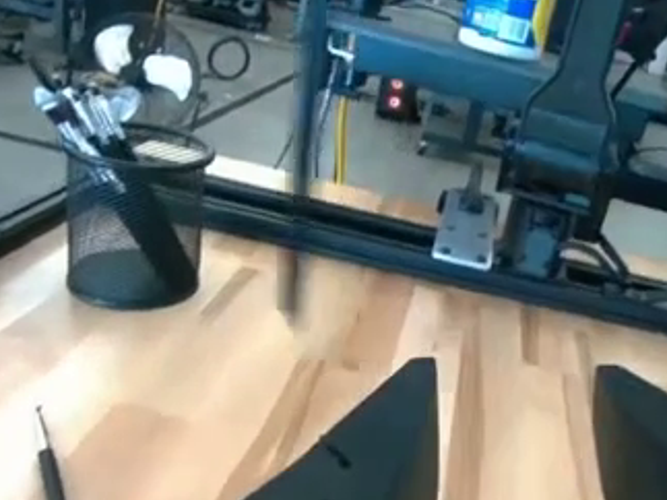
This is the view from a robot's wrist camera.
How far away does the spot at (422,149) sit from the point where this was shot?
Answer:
351 centimeters
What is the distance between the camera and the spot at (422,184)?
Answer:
303 centimeters
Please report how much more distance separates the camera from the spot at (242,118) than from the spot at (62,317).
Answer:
313 centimeters
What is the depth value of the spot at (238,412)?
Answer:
37 centimeters
